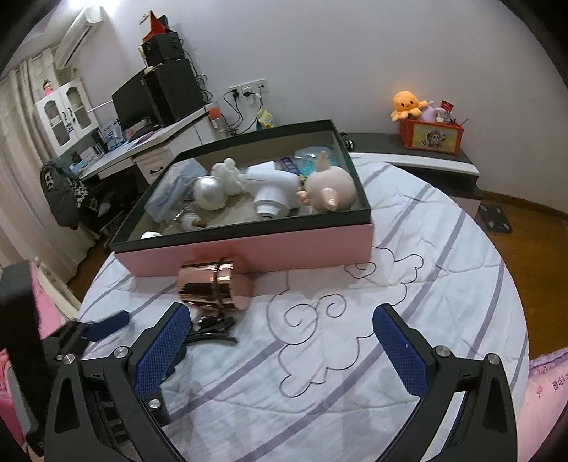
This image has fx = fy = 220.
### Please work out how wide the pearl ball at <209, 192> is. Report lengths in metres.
Around 0.042 metres.

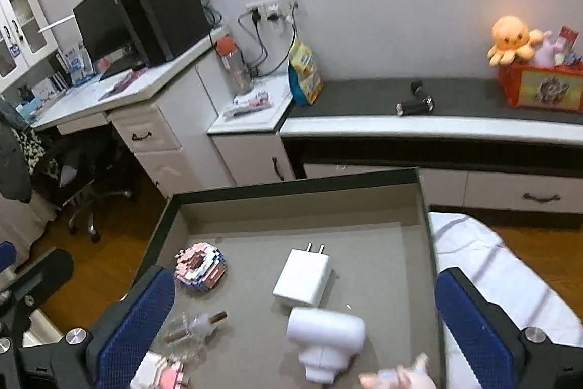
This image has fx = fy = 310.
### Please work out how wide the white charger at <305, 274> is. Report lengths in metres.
Around 0.043 metres.

